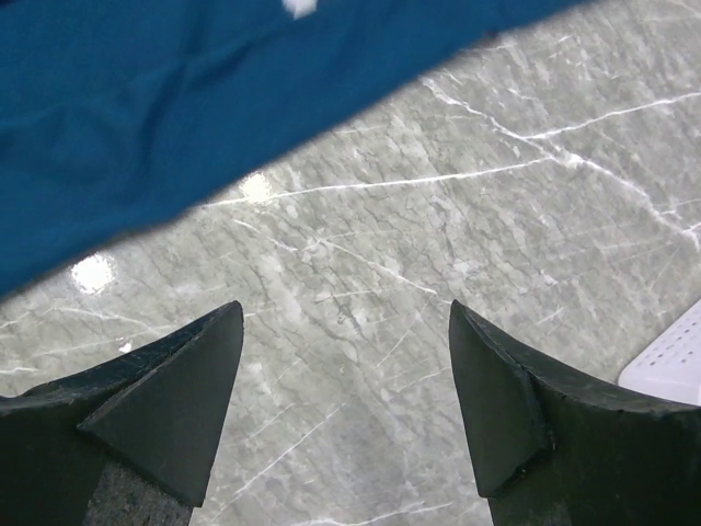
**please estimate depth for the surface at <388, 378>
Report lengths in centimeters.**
30.2 centimeters

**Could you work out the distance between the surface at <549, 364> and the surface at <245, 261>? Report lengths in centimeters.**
22.6 centimeters

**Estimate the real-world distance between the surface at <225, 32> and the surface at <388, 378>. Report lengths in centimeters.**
26.3 centimeters

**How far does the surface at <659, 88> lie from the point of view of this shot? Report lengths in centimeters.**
38.9 centimeters

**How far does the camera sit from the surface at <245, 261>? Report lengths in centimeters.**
28.4 centimeters

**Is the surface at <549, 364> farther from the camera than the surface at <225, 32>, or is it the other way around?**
The surface at <225, 32>

